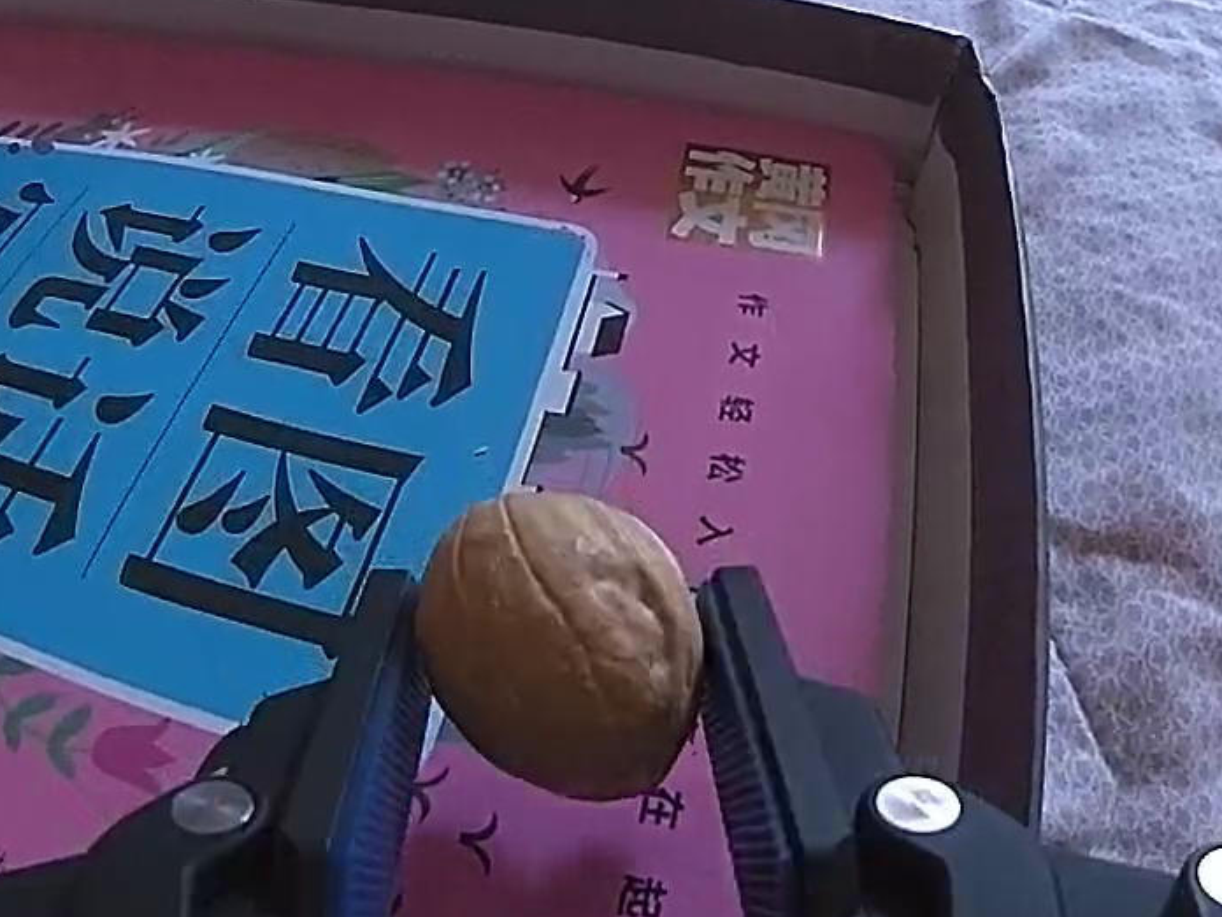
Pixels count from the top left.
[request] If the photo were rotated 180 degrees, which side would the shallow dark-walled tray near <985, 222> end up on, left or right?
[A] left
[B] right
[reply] A
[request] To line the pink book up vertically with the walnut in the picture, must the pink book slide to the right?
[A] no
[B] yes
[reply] B
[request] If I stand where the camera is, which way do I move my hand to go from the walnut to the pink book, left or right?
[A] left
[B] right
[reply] A
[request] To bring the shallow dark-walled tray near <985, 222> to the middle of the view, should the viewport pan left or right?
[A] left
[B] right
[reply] B
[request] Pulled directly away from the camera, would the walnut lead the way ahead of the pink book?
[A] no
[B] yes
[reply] A
